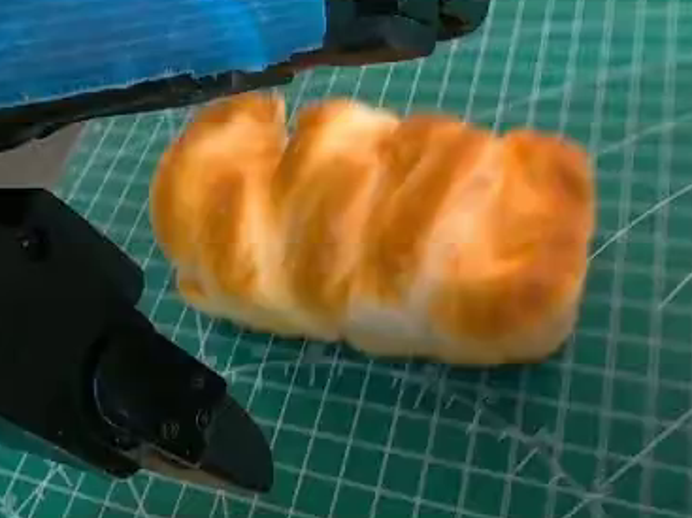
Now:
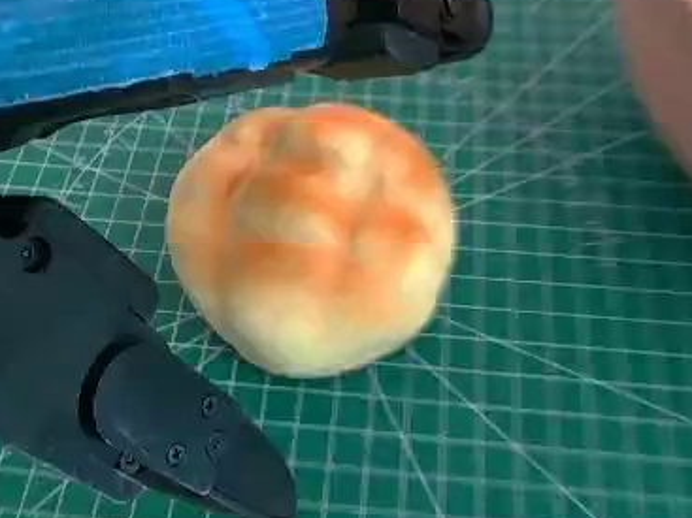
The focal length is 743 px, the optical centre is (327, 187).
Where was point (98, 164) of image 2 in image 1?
[33, 514]
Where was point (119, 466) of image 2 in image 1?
on the gripper
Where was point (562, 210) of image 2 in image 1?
out of view
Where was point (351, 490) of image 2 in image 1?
out of view
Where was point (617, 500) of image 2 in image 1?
out of view
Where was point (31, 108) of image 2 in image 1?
on the gripper
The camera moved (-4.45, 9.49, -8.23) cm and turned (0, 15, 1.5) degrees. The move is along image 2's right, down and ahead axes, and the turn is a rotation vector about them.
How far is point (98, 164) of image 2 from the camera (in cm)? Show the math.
In image 1: (33, 514)
Lens distortion: small
Without the rotation = (33, 514) rotated by (0, -15, -1.5) degrees = (-214, 577)
Shift in y = 577 - 164 = 413 px
Pixels from centre = 577 - 187 = 390 px
Depth = (focal length * move down - pixels from centre * move ahead) / shift = (743 * 9.49 - 390 * (-8.23)) / 413 = (7051.07 - (-3209.7)) / 413 = 10260.77 / 413 = 24.8 cm
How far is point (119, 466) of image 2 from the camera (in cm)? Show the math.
In image 1: it moves with the camera, so can't triangulate
Estimated depth: about 9.2 cm
